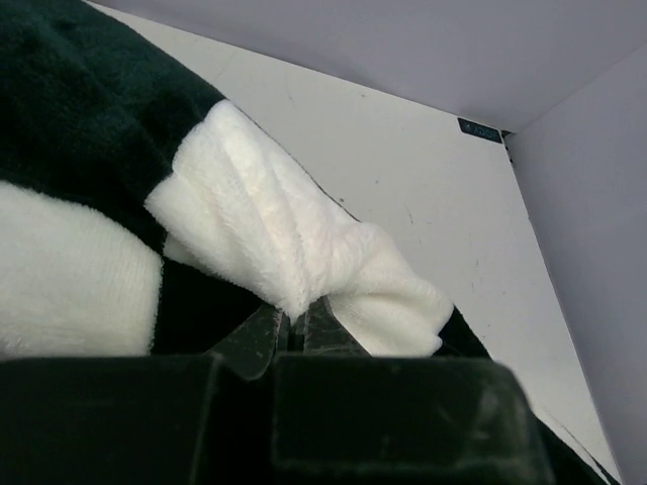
Query: distance the spot at pixel [573, 420] and the spot at pixel [237, 215]
Report lengths in cm. Answer in a sentence.
Result: The distance is about 62.5 centimetres.
Query: Check which of the spot at pixel [619, 17] and the spot at pixel [195, 223] is farther from the camera. Answer in a sentence.
Result: The spot at pixel [619, 17] lies farther out.
Query: Give an estimate of the distance between the spot at pixel [209, 285] and the spot at pixel [195, 223]. Report lengths in cm. Tell me briefly.
Result: Best guess: 2.8 centimetres.
Query: Is it more than 21 centimetres from the camera to the spot at pixel [315, 268]? Reply YES or NO.
Result: NO
Query: In this picture, how far from the camera is the spot at pixel [573, 420] in cm? Answer in a sentence.
Result: The spot at pixel [573, 420] sits about 55.3 centimetres away.
